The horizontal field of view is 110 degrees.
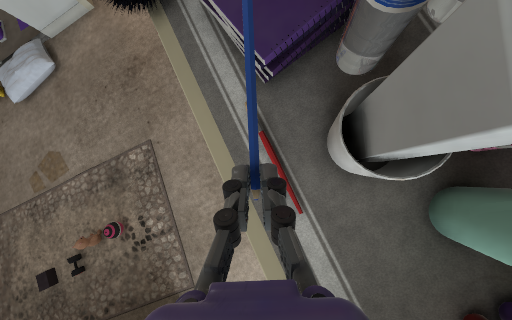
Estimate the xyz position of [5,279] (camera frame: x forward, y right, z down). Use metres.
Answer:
(1.438, -1.999, 0.953)

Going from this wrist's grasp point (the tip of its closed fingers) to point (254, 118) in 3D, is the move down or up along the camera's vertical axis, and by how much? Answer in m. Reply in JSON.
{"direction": "up", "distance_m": 0.048}

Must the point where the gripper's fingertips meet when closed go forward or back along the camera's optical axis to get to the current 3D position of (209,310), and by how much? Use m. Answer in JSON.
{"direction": "back", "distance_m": 0.081}

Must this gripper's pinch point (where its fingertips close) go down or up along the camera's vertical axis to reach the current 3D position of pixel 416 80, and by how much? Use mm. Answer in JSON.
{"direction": "up", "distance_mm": 65}

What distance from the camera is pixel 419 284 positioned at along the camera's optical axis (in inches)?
9.15

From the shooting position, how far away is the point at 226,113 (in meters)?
0.299

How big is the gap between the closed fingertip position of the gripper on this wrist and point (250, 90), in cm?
6.8

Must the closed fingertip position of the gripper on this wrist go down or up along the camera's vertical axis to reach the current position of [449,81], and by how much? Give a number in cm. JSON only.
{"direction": "up", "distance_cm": 5.5}

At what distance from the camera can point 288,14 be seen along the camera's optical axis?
0.224 m

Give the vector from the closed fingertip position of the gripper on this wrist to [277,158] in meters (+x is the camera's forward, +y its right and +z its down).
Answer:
(0.141, 0.033, -0.019)

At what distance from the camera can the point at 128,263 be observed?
1246 mm

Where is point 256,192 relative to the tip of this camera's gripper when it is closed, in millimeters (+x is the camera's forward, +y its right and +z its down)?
(9, 1, 8)

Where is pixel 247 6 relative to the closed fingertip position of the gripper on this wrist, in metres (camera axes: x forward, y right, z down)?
(-0.005, -0.005, -0.123)

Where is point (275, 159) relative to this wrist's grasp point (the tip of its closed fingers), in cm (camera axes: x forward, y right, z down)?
(13.9, 3.0, -1.8)

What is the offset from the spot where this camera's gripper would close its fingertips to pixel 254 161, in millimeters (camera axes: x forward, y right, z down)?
(6, 0, -16)

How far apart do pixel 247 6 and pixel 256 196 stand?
0.135m

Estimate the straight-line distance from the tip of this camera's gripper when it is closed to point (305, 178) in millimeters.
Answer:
158

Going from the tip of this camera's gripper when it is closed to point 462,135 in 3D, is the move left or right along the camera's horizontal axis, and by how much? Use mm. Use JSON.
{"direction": "right", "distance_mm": 94}
